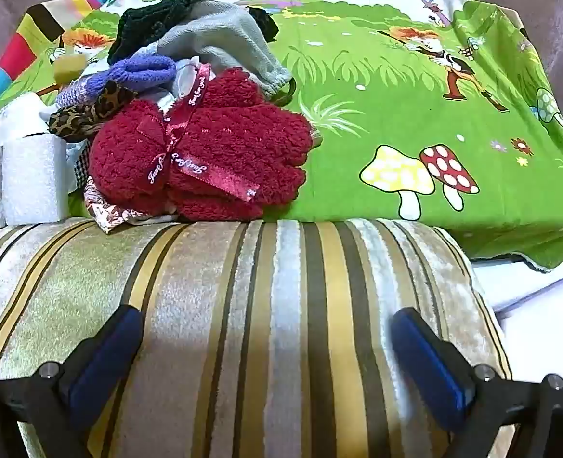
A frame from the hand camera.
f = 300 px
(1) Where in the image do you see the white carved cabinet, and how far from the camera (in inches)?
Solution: Not in view
(2) Guess how far the surface at column 171, row 354 is from the lens. Use inches. Digits only.
Solution: 3.8
(3) Work out how far the striped cushion at column 243, row 331 is from the surface at column 388, row 301. Use inches. Digits only.
Solution: 2.5
(4) Of the two, the surface at column 264, row 250 and the surface at column 343, row 414, which one is farther back?
Solution: surface at column 264, row 250
